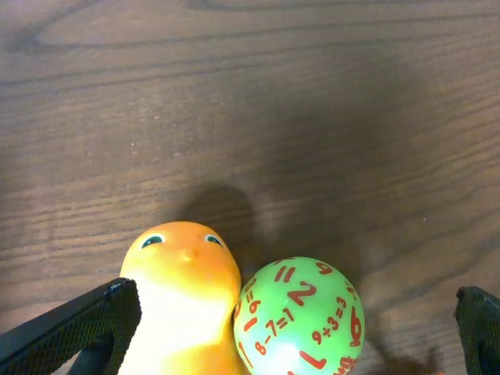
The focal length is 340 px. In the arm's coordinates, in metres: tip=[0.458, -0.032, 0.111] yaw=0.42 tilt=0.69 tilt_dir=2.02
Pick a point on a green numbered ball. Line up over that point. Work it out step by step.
Green numbered ball: pixel (299, 318)
Where the gripper would land: (298, 298)
Gap right in the image ≈ 0.000 m
Gap up in the image ≈ -0.009 m
Image right, in the arm's axes = (cos(yaw), sin(yaw)) = (cos(0.42), sin(0.42)) = (0.913, 0.408)
Image up, in the arm's axes = (-sin(yaw), cos(yaw)) = (-0.408, 0.913)
Move = gap right * image right + gap up * image up = 0.000 * (0.913, 0.408) + (-0.009) * (-0.408, 0.913) = (0.004, -0.008) m
Goal = tip + move = (0.458, -0.032) + (0.004, -0.008) = (0.462, -0.040) m
Distance to move = sqrt(0.004^2 + (-0.008)^2) = 0.009 m
Lined up before the move (within 0.02 m)? 0.009 < 0.02, so yes
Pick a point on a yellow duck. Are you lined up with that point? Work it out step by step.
Yellow duck: pixel (180, 266)
Where the gripper would land: (298, 298)
Gap right in the image ≈ -0.053 m
Gap up in the image ≈ 0.013 m
Image right, in the arm's axes = (cos(yaw), sin(yaw)) = (cos(0.42), sin(0.42)) = (0.913, 0.408)
Image up, in the arm's axes = (-sin(yaw), cos(yaw)) = (-0.408, 0.913)
Move = gap right * image right + gap up * image up = -0.053 * (0.913, 0.408) + 0.013 * (-0.408, 0.913) = (-0.054, -0.010) m
Goal = tip + move = (0.458, -0.032) + (-0.054, -0.010) = (0.404, -0.042) m
Distance to move = sqrt((-0.054)^2 + (-0.010)^2) = 0.055 m
Lined up (within 0.02 m)? 0.055 >= 0.02, so no
